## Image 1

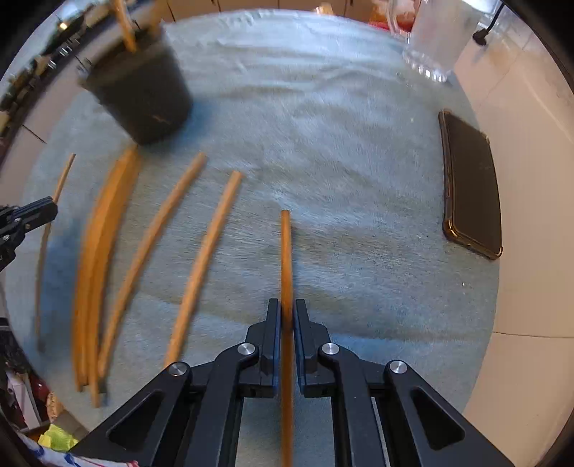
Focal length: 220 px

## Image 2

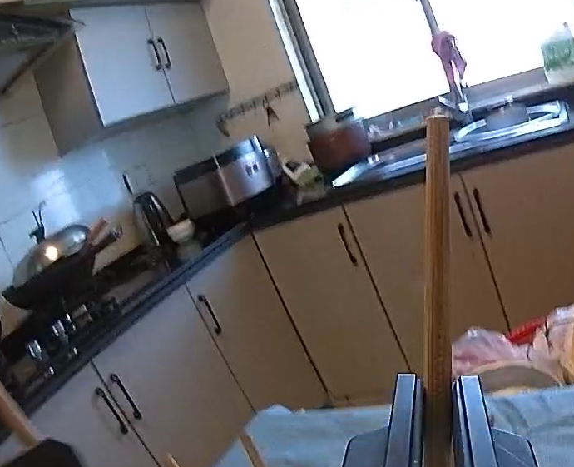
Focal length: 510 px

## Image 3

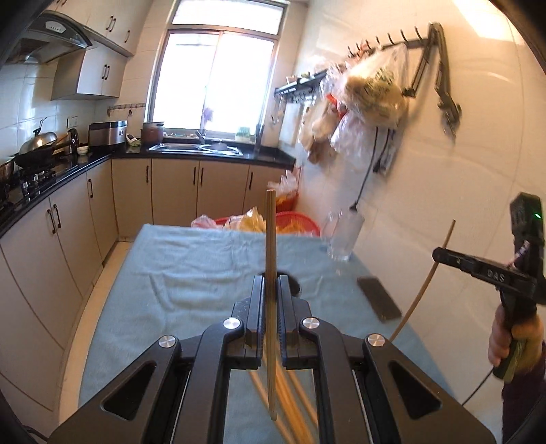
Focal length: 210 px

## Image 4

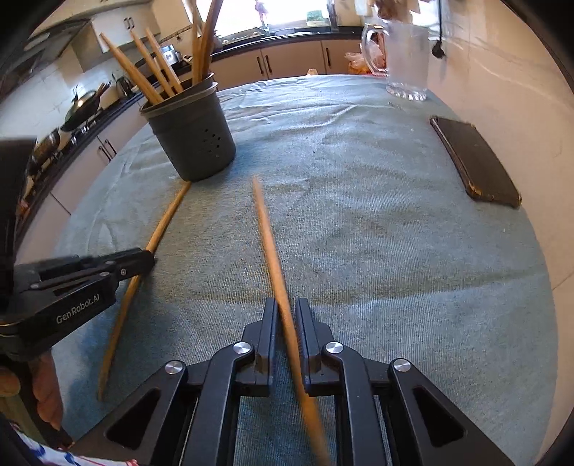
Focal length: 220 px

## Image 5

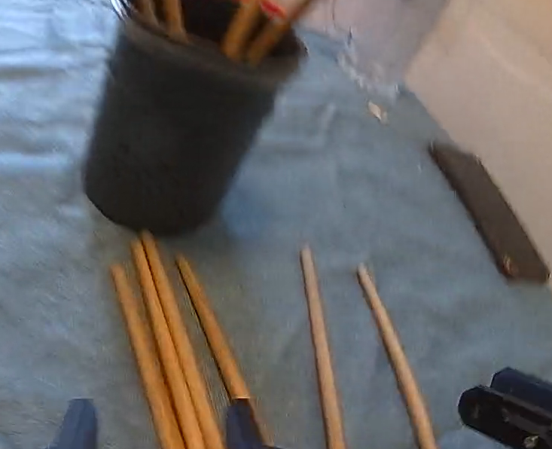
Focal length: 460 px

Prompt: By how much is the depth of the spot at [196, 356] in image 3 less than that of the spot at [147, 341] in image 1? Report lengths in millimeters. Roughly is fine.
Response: 73 millimeters

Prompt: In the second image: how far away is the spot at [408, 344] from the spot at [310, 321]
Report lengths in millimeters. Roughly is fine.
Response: 348 millimeters

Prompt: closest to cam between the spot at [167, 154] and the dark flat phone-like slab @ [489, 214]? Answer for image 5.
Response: The spot at [167, 154]

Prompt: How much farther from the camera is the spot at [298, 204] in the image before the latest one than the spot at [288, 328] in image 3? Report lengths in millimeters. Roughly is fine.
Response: 96 millimeters

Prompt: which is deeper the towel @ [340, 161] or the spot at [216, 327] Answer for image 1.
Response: The towel @ [340, 161]

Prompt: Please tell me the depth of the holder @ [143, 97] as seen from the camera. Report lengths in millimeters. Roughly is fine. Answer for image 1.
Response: 105 millimeters

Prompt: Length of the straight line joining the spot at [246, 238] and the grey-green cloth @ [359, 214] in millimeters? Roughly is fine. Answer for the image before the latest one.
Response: 88 millimeters

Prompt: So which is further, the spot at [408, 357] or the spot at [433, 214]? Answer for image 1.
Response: The spot at [433, 214]

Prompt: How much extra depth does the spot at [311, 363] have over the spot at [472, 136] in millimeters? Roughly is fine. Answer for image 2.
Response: 375 millimeters

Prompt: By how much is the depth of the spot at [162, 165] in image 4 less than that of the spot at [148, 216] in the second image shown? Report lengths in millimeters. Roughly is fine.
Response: 1627 millimeters

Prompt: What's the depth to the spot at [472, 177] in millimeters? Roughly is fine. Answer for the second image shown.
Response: 1291 millimeters

